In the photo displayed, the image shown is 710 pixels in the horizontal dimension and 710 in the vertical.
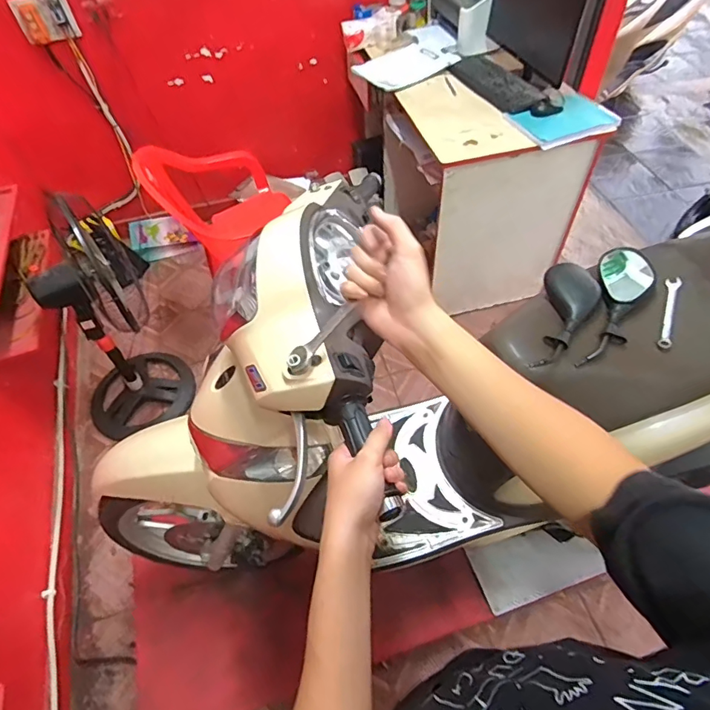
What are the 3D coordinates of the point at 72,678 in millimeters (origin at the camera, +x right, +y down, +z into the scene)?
(-750, 861, 1276)

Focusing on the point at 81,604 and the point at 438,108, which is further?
the point at 438,108

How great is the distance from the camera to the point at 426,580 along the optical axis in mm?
1365

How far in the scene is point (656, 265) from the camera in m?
0.896

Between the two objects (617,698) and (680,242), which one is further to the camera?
(680,242)

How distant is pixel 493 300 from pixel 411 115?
77.7 cm

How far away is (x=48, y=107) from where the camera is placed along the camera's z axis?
183.6 centimetres

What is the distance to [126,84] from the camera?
1856 mm

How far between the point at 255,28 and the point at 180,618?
81.45 inches

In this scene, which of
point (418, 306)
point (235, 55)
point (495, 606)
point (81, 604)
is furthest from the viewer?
point (235, 55)

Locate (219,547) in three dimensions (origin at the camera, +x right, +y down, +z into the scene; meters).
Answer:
(-0.321, 0.456, 1.141)

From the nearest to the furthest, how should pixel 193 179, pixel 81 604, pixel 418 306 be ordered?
pixel 418 306 < pixel 81 604 < pixel 193 179

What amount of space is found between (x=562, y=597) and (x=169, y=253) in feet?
6.785

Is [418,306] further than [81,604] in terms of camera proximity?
No

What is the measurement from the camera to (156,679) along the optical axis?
1.201 metres

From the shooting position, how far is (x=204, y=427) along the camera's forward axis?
762 millimetres

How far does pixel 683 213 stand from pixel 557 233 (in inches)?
39.80

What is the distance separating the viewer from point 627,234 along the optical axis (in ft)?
7.699

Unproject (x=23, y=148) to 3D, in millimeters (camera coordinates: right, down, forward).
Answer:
(-1291, -805, 1871)

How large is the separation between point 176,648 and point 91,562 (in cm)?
46.4

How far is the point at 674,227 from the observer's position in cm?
230.8

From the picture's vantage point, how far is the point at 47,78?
1.781m

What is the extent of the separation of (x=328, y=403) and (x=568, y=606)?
1.244 metres
